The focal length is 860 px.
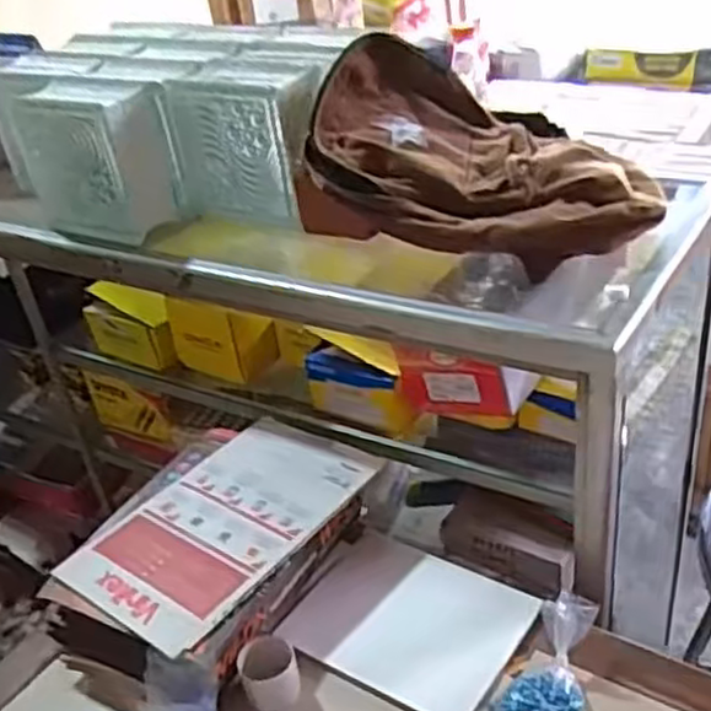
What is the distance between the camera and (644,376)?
43.81 inches

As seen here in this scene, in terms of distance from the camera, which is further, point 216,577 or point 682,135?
point 682,135

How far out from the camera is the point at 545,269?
3.168 feet

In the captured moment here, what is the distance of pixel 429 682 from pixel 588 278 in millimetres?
589

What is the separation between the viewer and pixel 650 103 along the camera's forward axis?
7.653 ft

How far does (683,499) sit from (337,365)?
64.3 cm

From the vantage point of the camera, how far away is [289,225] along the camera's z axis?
1.164 m

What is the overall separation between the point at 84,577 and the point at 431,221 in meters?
0.550

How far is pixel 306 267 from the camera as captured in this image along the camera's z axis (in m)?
1.220

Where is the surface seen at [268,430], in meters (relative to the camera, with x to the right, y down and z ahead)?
(-0.116, 0.100, 1.150)

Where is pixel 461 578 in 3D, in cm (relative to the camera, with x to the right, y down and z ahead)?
(12.5, 26.4, 100.3)

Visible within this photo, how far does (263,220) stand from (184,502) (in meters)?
0.393

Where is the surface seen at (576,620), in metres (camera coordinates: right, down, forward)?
(0.228, 0.274, 0.873)

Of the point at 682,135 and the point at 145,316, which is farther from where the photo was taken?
the point at 682,135

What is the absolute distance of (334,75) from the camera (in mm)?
1027

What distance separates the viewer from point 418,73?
1.060m

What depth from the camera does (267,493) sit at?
1.037 m

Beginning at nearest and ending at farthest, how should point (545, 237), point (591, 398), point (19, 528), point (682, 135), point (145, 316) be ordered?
point (591, 398) < point (545, 237) < point (145, 316) < point (19, 528) < point (682, 135)

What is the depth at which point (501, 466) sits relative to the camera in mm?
1157

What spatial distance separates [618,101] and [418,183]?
5.122ft

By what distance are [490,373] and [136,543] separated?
0.458m

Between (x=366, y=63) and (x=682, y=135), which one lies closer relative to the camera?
(x=366, y=63)

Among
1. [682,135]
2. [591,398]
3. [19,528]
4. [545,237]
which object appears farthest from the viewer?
[682,135]
